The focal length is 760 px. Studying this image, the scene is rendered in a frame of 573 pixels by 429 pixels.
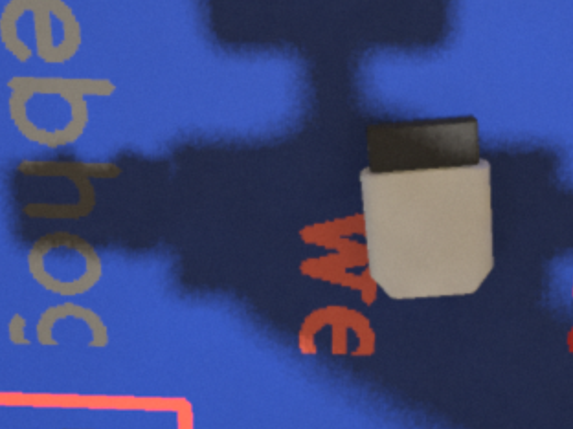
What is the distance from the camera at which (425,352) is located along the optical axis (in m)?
0.200

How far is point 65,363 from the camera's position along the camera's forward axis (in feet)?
0.698

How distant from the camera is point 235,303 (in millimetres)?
201

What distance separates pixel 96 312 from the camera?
0.206 meters

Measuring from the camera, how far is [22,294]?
8.14 inches

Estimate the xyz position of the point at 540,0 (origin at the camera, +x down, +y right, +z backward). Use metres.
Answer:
(-0.049, 0.058, -0.166)

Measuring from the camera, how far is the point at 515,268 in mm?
189

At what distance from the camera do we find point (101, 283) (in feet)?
0.666

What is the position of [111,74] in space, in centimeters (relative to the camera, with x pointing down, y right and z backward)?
(-3.3, -4.1, -18.4)

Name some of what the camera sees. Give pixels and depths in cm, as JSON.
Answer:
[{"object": "plug", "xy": [426, 208], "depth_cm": 17.5}]

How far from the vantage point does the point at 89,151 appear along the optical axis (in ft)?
0.627
